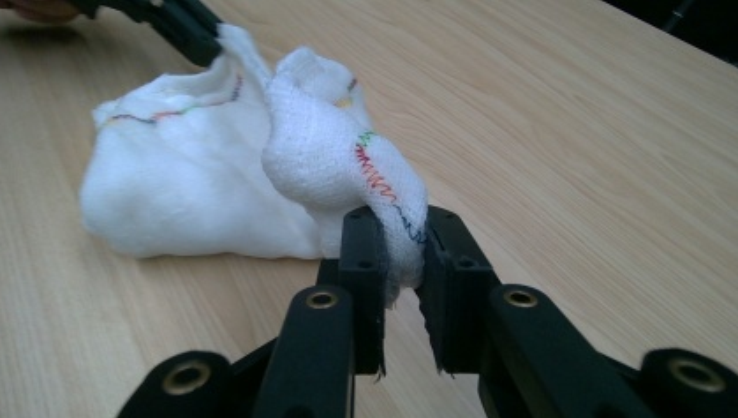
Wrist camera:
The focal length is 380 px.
1. I'd like the distance from the camera to the surface at (465, 235).
The surface at (465, 235) sits about 3.5 inches away.
2. Depth reading at the surface at (92, 270)?
That's 7.0 inches.
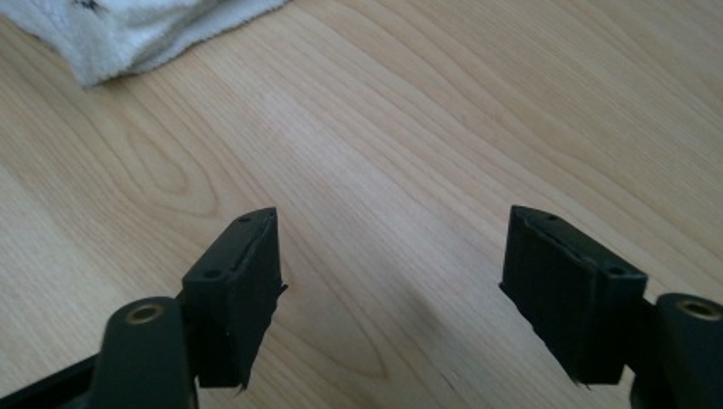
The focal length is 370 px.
3. I'd like the distance from the camera to the surface at (41, 288).
The surface at (41, 288) sits about 4.2 inches away.
4. Depth reading at the surface at (232, 126)?
That's 5.6 inches.
